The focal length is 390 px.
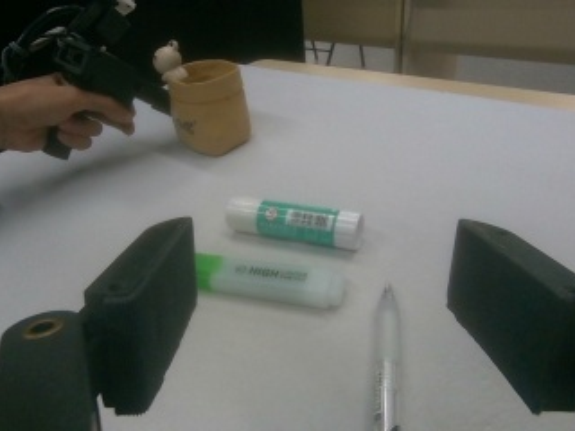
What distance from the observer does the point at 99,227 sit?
1.069ft

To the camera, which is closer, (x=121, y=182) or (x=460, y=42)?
(x=121, y=182)

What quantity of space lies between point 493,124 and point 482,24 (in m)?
1.46

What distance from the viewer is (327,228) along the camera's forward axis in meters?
0.26

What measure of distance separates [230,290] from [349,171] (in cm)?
16.3

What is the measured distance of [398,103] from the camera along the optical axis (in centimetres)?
45.4

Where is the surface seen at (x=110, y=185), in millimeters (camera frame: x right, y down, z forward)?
(-172, -29, 379)

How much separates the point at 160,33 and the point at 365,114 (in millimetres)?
719

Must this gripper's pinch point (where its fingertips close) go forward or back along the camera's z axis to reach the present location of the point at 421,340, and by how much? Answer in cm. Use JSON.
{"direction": "forward", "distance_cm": 9.3}

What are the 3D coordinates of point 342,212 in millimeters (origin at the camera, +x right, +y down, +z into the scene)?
(36, -2, 259)

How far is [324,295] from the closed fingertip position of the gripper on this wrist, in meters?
0.12

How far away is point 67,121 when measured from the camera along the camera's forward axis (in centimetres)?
35.9

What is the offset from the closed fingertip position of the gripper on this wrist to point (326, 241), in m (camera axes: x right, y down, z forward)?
(0.017, 0.011, 0.150)

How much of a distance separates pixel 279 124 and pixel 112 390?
401 mm

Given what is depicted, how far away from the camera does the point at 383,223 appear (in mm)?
285

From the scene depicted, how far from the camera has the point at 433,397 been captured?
0.591 feet

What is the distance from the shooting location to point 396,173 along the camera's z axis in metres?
0.34

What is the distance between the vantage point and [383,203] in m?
0.30

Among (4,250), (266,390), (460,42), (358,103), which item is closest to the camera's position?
(266,390)

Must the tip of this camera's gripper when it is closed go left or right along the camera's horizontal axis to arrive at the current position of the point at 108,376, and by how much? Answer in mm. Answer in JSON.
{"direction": "left", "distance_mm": 40}

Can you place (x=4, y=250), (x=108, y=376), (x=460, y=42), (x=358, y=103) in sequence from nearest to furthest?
(x=108, y=376), (x=4, y=250), (x=358, y=103), (x=460, y=42)

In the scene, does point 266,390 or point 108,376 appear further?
point 266,390

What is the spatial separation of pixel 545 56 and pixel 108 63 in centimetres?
169.0

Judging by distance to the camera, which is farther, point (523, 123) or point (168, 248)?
point (523, 123)

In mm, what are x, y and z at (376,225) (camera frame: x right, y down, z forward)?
(65, 7, 283)

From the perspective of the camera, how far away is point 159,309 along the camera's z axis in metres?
0.07

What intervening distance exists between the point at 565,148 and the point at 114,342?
388 millimetres
